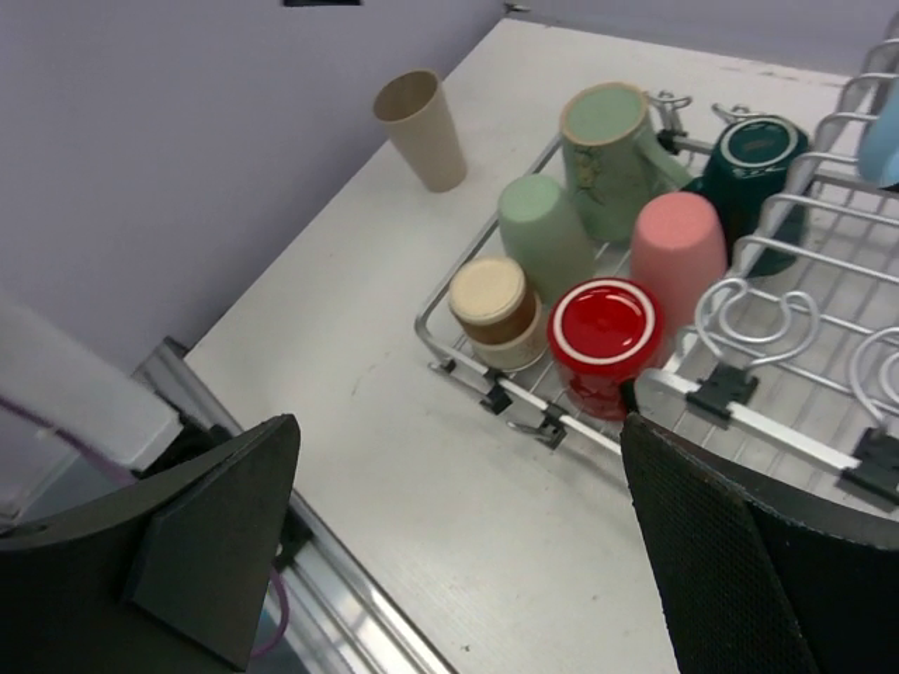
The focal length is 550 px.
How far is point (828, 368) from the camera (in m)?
0.445
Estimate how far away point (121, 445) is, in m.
0.441
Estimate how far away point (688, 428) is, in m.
0.465
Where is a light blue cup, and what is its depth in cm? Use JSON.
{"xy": [878, 146], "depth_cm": 22.2}
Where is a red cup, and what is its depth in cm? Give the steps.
Position in the image: (607, 323)
Opposite edges: (568, 394), (639, 284)
Size in the image = sqrt((639 - 568)^2 + (394 - 284)^2) = 131 px
Physical size: about 9.9 cm
Depth = focal length * physical size / size in the image = 550 * 9.9 / 131 = 41.6 cm
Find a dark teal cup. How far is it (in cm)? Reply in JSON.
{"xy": [753, 153], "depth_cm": 38.3}
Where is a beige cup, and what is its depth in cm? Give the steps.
Position in the image: (410, 106)
Opposite edges: (400, 76), (438, 191)
Size in the image = sqrt((438 - 400)^2 + (191 - 76)^2) = 121 px
Physical size: about 13.8 cm
Depth = focal length * physical size / size in the image = 550 * 13.8 / 121 = 62.7 cm
